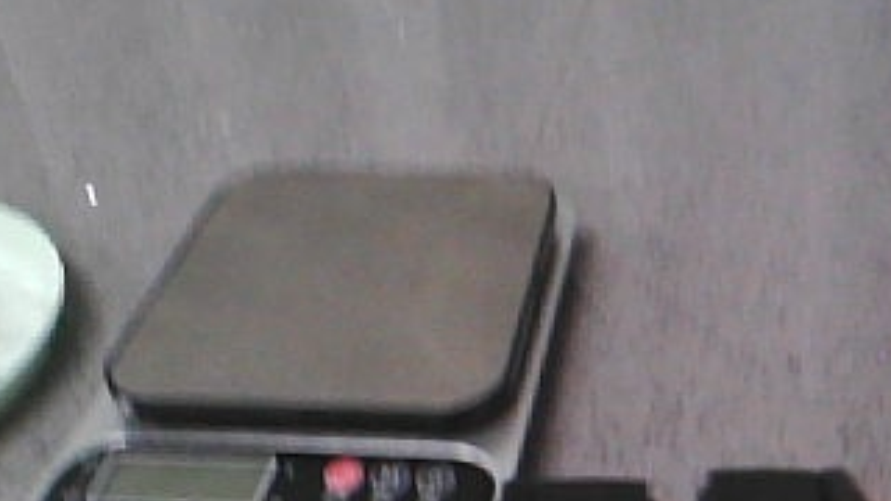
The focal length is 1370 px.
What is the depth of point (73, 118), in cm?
66.7
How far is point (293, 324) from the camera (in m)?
0.474
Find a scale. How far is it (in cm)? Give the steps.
Location: (310, 421)
Edges: (106, 370), (537, 384)
Size in the image = √((537 - 106)² + (384 - 370)²) = 431 px
Physical size ≈ 14.3 cm
Distance = focal length · physical size / size in the image = 1370 · 14.3 / 431 = 45.5 cm
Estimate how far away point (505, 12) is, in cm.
75.5
